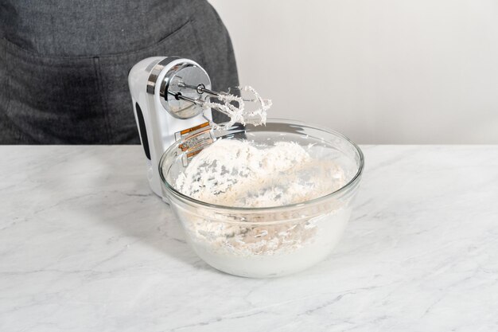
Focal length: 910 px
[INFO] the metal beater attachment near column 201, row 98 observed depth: 1.2 m
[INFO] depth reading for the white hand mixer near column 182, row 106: 1.2 m
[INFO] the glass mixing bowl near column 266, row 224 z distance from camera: 1.1 m
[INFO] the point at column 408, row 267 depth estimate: 1.1 m
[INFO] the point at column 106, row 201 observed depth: 1.3 m
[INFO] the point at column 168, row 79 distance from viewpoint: 1.2 m
